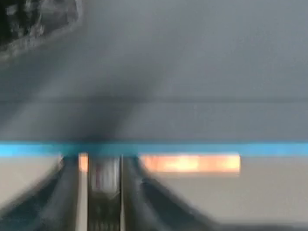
| lens-to-spot at (237, 83) distance | 13 cm |
| depth of the spot at (263, 171) | 45 cm |
| the spot at (247, 64) z distance from camera | 14 cm |
| farther from lens, the spot at (38, 172) or the spot at (131, 15) | The spot at (38, 172) |
| the spot at (128, 146) z-depth | 13 cm |
| estimated depth of the spot at (207, 180) | 44 cm |
| Euclidean distance the spot at (38, 172) to the spot at (131, 15) | 32 cm |
